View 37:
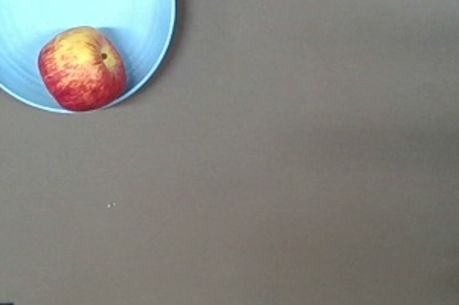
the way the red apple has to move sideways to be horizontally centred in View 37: right.
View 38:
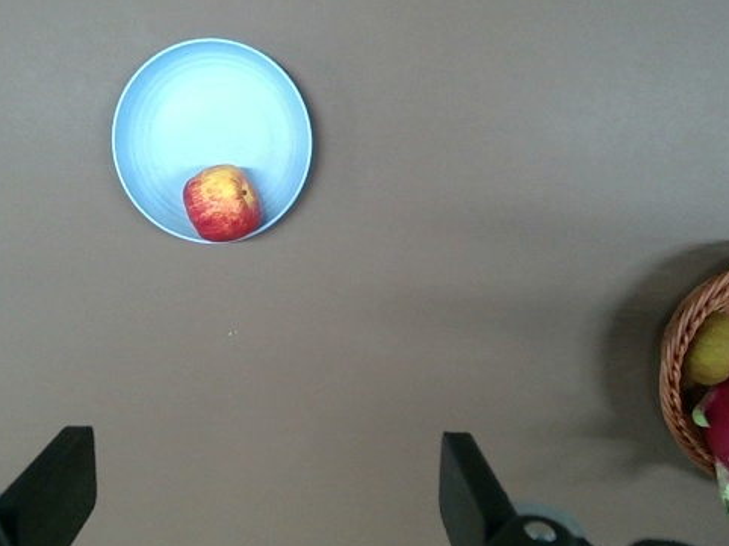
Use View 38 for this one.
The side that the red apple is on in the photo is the left.
